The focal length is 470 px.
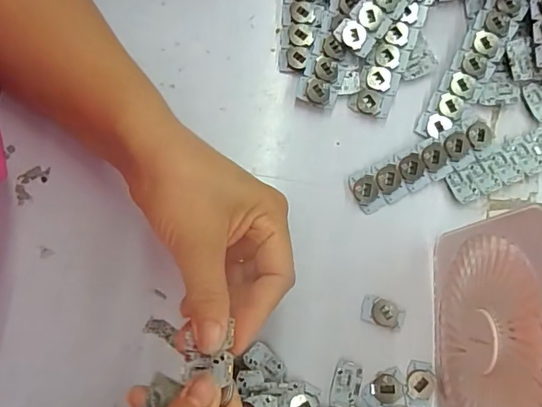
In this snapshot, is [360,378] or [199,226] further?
[360,378]

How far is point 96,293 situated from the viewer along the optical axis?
1.061ft

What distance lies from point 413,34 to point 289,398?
27.4 centimetres

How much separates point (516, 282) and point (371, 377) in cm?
11.5

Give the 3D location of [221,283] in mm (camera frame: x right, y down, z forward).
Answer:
(-26, 42, 243)

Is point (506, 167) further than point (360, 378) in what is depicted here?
Yes

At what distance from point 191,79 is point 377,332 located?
9.05 inches

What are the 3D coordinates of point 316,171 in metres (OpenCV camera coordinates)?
(0.033, -0.024, 0.348)

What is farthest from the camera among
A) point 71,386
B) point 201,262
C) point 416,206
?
point 416,206

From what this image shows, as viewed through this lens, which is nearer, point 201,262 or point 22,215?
point 201,262

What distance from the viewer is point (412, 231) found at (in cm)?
34.4

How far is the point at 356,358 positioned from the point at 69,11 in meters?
0.294

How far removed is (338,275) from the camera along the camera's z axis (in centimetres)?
33.7

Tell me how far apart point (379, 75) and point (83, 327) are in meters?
0.277

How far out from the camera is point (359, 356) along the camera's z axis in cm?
31.9

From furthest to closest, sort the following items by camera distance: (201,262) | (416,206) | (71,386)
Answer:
(416,206) > (71,386) > (201,262)

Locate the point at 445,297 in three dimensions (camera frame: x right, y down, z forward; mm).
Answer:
(117, 63, 318)

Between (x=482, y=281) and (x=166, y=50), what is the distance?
0.903 ft

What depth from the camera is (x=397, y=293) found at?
0.334 metres

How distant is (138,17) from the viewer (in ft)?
1.219

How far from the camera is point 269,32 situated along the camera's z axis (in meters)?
0.369

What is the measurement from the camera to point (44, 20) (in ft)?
0.948

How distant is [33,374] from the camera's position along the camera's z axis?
1.019ft
